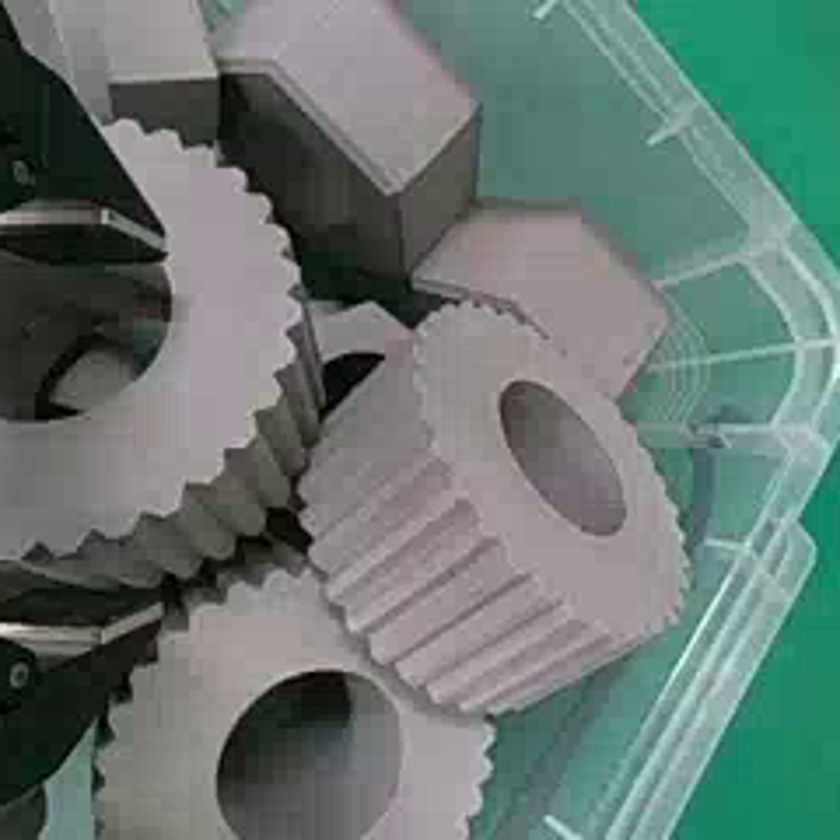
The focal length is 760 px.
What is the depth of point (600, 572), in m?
0.19
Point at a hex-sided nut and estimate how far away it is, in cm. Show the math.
Pixel: (526, 257)
Edge pixels: (455, 226), (657, 338)
Size in pixels = √((657 − 455)² + (338 − 226)²) = 231 px
Real size ≈ 8.4 cm
Depth = focal length × real size / size in pixels = 760 × 8.4 / 231 = 27.6 cm
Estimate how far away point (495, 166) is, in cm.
27.5
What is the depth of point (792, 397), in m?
0.24
